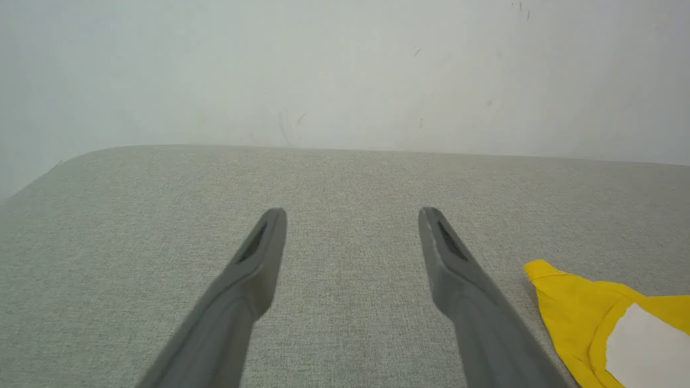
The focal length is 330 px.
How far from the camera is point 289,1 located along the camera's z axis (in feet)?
1.644

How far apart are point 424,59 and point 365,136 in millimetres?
179

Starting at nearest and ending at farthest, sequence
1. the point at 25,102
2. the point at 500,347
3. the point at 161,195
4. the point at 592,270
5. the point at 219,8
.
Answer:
the point at 500,347 → the point at 592,270 → the point at 161,195 → the point at 219,8 → the point at 25,102

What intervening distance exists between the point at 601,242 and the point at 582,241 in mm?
18

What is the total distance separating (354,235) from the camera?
0.966 ft

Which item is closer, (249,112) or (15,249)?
(15,249)

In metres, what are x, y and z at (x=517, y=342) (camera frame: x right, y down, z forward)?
(0.032, 0.028, 0.062)

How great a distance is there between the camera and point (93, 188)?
0.378 metres

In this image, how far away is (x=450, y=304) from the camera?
80 mm

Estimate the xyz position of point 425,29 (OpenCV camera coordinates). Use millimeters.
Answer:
(135, -276, 525)

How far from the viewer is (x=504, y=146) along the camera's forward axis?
65.3 cm

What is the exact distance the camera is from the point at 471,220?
0.316 metres

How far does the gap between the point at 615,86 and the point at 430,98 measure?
0.368m

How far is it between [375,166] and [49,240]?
1.098 feet

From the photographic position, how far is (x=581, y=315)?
215 mm

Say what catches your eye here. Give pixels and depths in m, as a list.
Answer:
- garment [672,345]: 0.197 m
- pale wall [366,38]: 0.534 m

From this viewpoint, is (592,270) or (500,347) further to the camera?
(592,270)

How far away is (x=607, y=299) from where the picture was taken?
0.220 metres
